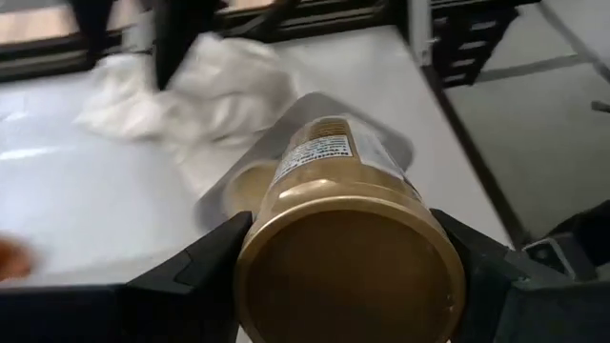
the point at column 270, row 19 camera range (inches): 19.6
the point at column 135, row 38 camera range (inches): 19.4
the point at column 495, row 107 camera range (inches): 60.8
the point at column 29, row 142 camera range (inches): 16.6
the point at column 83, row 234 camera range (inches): 14.1
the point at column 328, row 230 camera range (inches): 2.9
